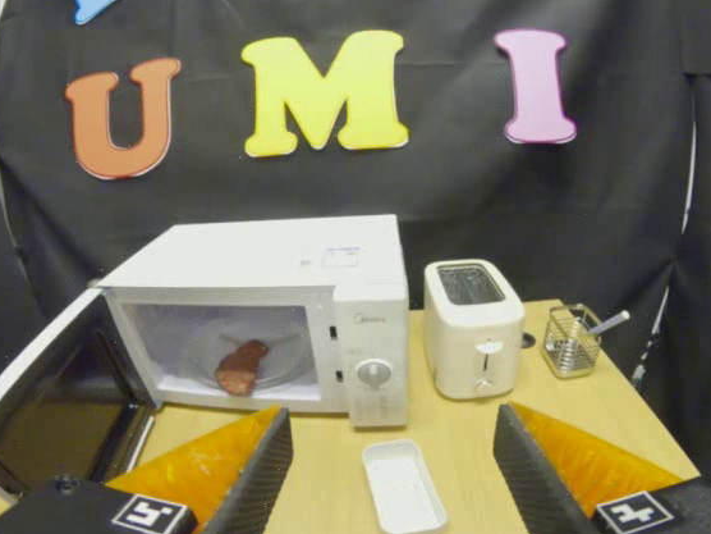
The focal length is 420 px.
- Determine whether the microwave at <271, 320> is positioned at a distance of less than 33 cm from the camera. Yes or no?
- no
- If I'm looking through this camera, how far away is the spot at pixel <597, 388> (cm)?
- That's 55.4 cm.
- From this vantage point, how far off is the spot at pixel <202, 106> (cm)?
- It's 79.5 cm away.
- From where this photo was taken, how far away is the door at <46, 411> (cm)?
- 33.3 cm from the camera.
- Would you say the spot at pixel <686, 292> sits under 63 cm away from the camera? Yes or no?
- no
